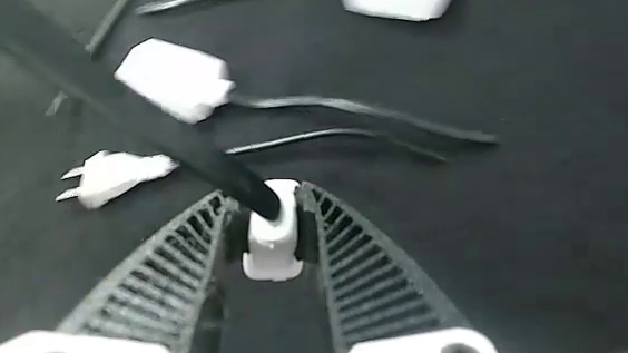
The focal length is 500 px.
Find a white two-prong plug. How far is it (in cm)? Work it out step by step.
Position in the image: (272, 247)
Endpoints: (247, 230), (297, 230)
Apparent size = 297 - 247 = 50 px
Physical size ≈ 1.2 cm
Distance = focal length * physical size / apparent size = 500 * 1.2 / 50 = 12.0 cm
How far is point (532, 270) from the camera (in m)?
0.187
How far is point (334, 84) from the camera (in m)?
0.251
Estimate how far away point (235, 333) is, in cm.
19.8
